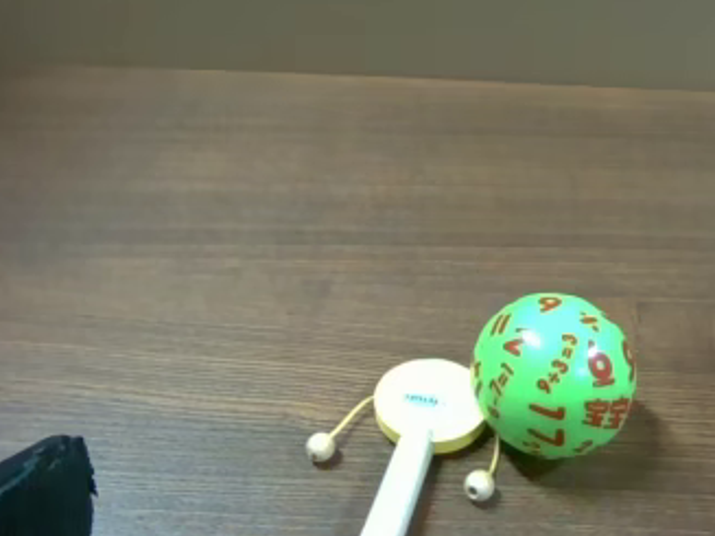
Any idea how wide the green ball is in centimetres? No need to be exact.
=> Approximately 6 centimetres.
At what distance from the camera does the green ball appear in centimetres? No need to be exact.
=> It's roughly 26 centimetres from the lens.
